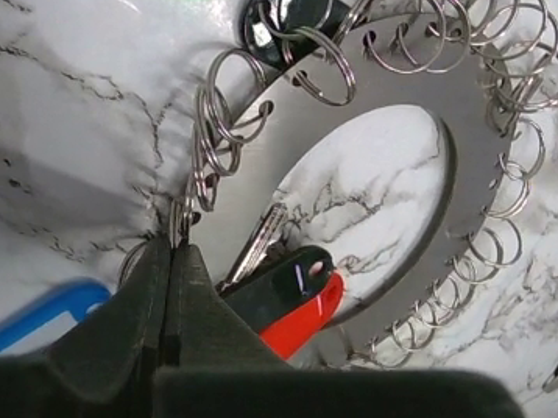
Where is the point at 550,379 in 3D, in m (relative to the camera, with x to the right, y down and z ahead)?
(0.170, 0.108, 0.414)

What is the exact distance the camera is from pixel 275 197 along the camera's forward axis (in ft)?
0.587

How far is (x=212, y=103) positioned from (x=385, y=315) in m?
0.136

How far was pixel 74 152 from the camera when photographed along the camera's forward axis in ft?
0.437

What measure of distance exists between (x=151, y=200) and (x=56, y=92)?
0.040m

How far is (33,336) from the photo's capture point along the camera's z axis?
15.0 cm

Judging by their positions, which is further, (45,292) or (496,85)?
(496,85)

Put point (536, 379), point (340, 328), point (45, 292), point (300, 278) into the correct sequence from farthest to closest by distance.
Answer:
point (536, 379)
point (340, 328)
point (300, 278)
point (45, 292)

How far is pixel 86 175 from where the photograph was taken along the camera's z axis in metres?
0.138

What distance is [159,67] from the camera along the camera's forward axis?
0.135 m

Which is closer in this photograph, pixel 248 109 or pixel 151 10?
pixel 151 10

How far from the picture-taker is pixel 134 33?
0.127m

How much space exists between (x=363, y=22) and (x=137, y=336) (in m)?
0.106

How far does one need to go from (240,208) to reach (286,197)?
0.019 metres

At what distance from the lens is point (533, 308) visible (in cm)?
33.7

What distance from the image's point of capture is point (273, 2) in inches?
5.52

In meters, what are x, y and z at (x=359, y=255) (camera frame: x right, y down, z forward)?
(0.027, 0.016, 0.220)

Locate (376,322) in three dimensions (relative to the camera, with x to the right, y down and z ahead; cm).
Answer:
(3.7, 4.4, 24.6)

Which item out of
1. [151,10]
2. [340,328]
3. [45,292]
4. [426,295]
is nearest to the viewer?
[151,10]

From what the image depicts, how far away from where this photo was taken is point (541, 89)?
0.233m

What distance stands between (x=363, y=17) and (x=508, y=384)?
0.940ft

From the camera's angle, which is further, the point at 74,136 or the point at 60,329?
the point at 60,329

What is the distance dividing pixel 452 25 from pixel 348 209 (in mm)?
64
